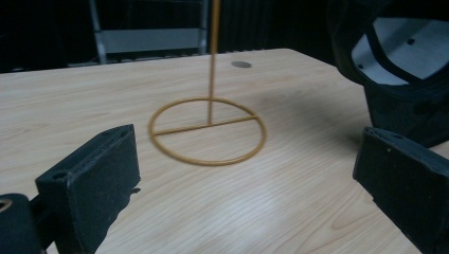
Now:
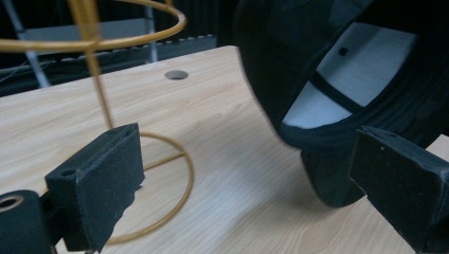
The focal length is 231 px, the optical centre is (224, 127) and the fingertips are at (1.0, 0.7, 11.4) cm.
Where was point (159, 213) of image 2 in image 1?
[239, 153]
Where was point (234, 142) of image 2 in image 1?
[299, 116]
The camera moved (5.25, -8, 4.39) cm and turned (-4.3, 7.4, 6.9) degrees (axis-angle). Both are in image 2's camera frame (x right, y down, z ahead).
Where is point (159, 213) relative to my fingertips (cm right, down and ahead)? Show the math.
In image 1: (239, 153)
Lens distortion: small
With the camera's turn undone = (239, 153) rotated by (4.3, -7.4, -6.9) degrees = (211, 135)
Parallax in y = 135 - 213 = -78 px
Pixels from centre = 135 - 127 = 8 px
Depth = (focal length * move down - pixels from centre * move ahead) / parallax = (231 * (-8) - 8 * 4.39) / (-78) = (-1848 - 35.12) / (-78) = -1883.12 / (-78) = 24.1 cm
Right of the camera = (x - centre x) * depth / focal length = (159 - 224) * 24.1 / 231 = -6.8 cm
Down from the camera = (y - centre y) * depth / focal length = (213 - 127) * 24.1 / 231 = 9.0 cm
Offset = (right, down, depth) - fingertips = (-6.8, 9.0, 24.1) - (1.0, 0.7, 11.4) = (-7.8, 8.3, 12.7) cm
Between the fingers? no
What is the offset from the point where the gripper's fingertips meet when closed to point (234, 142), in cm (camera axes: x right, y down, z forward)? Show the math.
In image 1: (299, 116)
Lens distortion: small
With the camera's turn undone = (299, 116) rotated by (4.3, -7.4, -6.9) degrees = (265, 92)
Parallax in y = 92 - 142 = -50 px
Pixels from centre = 92 - 127 = -35 px
Depth = (focal length * move down - pixels from centre * move ahead) / parallax = (231 * (-8) - (-35) * 4.39) / (-50) = (-1848 - (-153.65)) / (-50) = -1694.35 / (-50) = 33.9 cm
Right of the camera = (x - centre x) * depth / focal length = (234 - 224) * 33.9 / 231 = 1.5 cm
Down from the camera = (y - centre y) * depth / focal length = (142 - 127) * 33.9 / 231 = 2.2 cm
Offset = (right, down, depth) - fingertips = (1.5, 2.2, 33.9) - (1.0, 0.7, 11.4) = (0.5, 1.5, 22.5) cm
Between the fingers? no
